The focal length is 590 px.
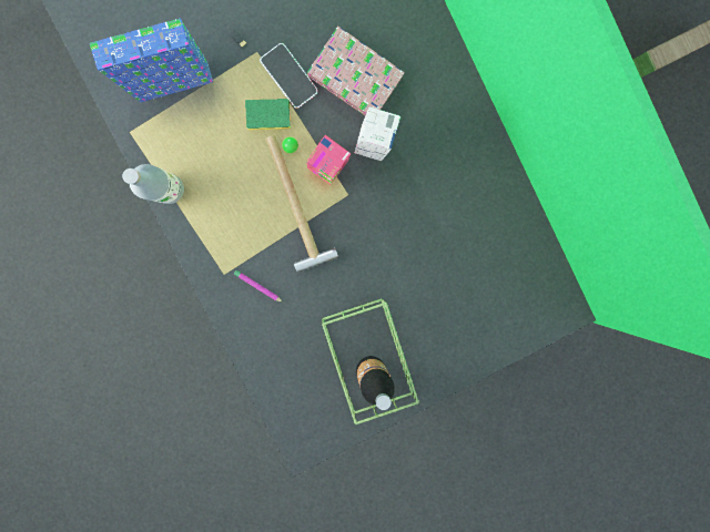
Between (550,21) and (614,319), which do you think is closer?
(550,21)

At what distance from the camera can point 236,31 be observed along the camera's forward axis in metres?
1.460

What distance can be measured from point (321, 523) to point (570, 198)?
4.948 feet

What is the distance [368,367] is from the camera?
140.5 cm

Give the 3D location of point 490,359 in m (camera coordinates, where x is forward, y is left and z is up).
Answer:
(1.547, -0.355, -0.245)

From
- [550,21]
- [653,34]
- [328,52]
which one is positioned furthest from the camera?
[653,34]

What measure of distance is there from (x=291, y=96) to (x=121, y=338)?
1141 millimetres

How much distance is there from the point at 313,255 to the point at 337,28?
56.0 centimetres

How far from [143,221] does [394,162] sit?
102.9 centimetres

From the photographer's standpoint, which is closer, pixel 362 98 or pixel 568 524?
pixel 362 98

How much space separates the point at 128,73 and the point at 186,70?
0.135 m

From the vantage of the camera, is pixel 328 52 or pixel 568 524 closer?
pixel 328 52

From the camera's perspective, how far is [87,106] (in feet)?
6.740

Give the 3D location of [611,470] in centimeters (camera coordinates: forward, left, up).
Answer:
(223.7, -97.1, -77.4)

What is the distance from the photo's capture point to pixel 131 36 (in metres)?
1.173

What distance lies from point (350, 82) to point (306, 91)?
0.111m

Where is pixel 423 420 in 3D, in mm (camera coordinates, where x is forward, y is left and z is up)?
(2182, -252, -571)

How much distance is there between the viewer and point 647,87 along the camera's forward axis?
217.5 cm

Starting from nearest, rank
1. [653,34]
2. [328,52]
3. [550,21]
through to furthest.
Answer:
[550,21] < [328,52] < [653,34]

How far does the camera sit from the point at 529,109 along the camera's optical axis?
1.333 meters

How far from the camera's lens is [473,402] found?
7.188 feet

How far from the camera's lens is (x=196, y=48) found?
1319 millimetres

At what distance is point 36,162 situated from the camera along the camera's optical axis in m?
2.052
